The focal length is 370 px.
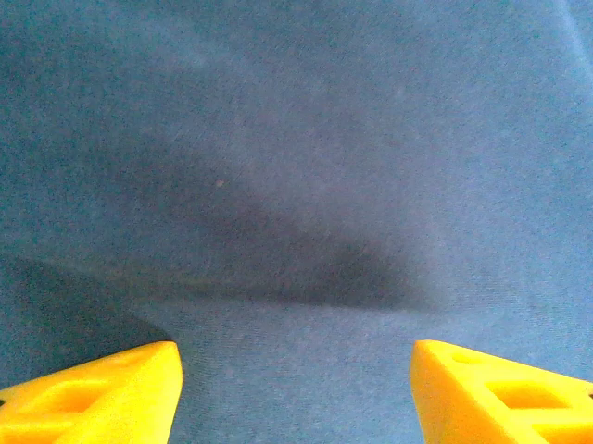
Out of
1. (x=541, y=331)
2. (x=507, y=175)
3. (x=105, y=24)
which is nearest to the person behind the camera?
(x=105, y=24)

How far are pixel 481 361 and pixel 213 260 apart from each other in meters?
0.07

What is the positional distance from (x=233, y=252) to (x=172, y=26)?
0.05m

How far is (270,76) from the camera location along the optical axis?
8.8cm

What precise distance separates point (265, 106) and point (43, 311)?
0.225 feet

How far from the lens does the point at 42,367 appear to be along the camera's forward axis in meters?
0.08

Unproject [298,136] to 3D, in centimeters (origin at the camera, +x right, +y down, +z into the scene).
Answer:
(0.2, -2.2, 9.4)

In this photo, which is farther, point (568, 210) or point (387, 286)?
point (568, 210)

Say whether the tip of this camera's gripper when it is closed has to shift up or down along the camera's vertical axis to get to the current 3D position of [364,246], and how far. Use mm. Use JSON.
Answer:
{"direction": "up", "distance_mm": 28}

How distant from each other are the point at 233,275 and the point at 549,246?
126mm

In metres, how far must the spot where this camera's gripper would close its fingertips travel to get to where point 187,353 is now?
0.03

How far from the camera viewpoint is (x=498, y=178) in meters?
0.12

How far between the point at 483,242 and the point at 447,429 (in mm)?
73

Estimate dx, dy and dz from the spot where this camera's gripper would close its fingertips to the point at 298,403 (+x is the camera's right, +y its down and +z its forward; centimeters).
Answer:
(0.2, 1.9, 1.6)

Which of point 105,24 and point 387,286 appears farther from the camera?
point 387,286

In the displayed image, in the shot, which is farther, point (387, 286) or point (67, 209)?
point (387, 286)

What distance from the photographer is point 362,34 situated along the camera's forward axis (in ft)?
0.31

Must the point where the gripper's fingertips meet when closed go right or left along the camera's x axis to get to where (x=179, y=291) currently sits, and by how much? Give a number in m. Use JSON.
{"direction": "left", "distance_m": 0.028}

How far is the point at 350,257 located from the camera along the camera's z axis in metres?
0.11

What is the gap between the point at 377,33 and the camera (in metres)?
0.10

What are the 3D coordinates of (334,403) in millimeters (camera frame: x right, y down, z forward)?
(14, 57, 115)

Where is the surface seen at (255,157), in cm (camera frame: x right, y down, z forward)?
(-0.9, -1.6, 9.1)

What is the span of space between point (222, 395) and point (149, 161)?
0.07 meters

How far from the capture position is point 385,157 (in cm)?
10.5

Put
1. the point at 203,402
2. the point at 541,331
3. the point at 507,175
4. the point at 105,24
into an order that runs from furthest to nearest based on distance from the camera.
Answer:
1. the point at 541,331
2. the point at 507,175
3. the point at 203,402
4. the point at 105,24

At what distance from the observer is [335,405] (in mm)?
115

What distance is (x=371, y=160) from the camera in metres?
0.10
